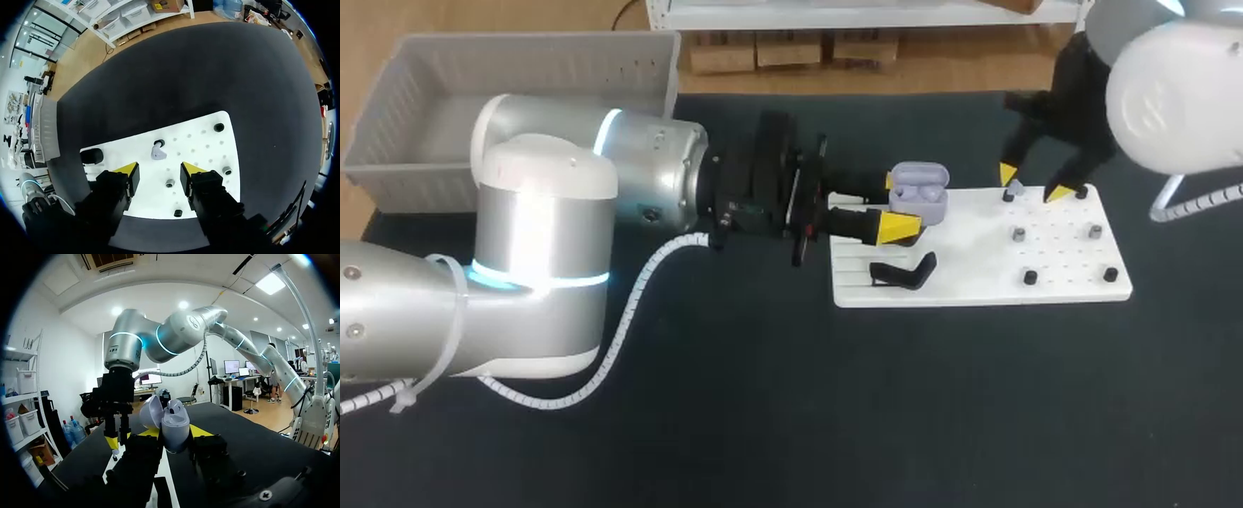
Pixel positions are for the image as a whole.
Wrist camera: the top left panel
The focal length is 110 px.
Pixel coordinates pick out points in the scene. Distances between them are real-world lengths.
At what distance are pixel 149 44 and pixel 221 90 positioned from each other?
0.517 feet

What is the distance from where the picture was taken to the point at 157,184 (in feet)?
0.49

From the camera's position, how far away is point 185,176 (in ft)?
0.29

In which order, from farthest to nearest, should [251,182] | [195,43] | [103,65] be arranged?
[103,65] > [195,43] > [251,182]

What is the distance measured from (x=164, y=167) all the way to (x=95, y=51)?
81.46 inches

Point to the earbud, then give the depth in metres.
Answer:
[158, 153], 0.121 metres

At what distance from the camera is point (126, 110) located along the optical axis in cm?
18.0

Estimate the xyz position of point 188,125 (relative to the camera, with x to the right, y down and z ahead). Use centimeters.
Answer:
(3.3, 0.3, 14.4)

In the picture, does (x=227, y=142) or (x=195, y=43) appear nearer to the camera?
(x=227, y=142)

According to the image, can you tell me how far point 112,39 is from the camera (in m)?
1.05

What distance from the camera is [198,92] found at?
0.15 m

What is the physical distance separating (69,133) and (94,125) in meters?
0.14

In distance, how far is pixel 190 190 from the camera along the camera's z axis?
0.07 meters

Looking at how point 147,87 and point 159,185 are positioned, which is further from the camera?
point 147,87

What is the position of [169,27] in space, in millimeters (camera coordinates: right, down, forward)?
(72, -1181, 1006)

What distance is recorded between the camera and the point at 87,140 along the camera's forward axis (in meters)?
0.21

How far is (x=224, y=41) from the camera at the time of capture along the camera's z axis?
138 millimetres

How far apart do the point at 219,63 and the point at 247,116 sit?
0.09 m
